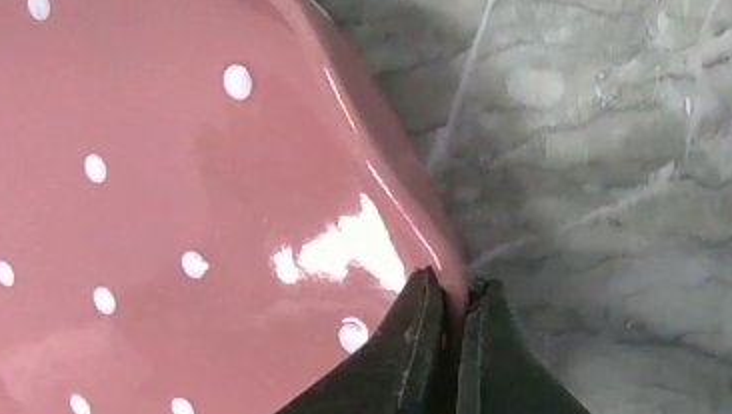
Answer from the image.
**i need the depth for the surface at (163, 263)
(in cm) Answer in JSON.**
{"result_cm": 18.8}

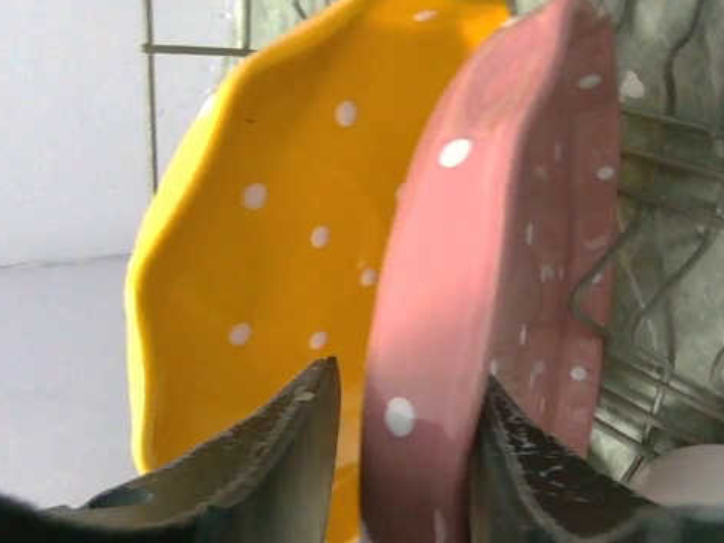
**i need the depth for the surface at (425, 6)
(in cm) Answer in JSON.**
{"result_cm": 19.1}

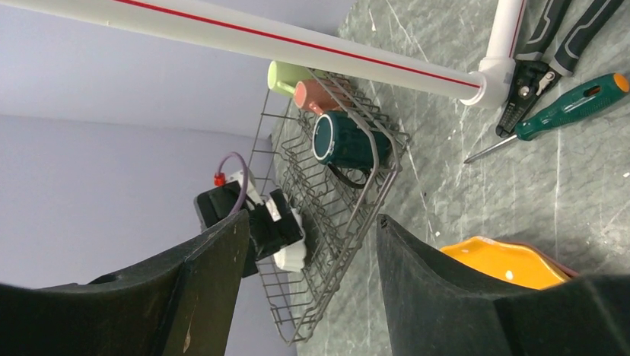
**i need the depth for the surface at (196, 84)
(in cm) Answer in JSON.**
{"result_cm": 77.1}

